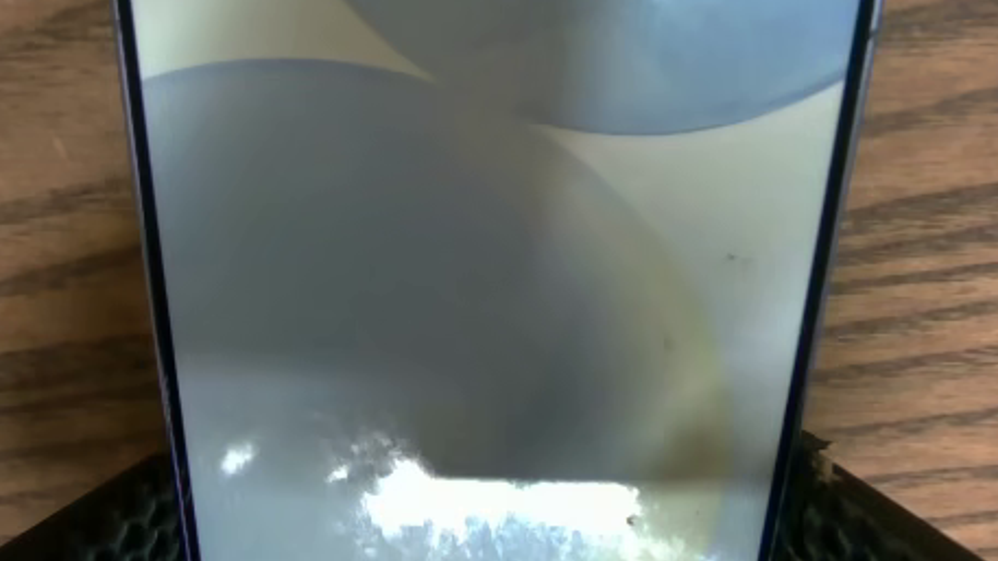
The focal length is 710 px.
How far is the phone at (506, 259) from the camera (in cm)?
7.7
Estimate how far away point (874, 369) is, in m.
0.09
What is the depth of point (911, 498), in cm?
9.8
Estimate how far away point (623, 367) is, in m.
0.08
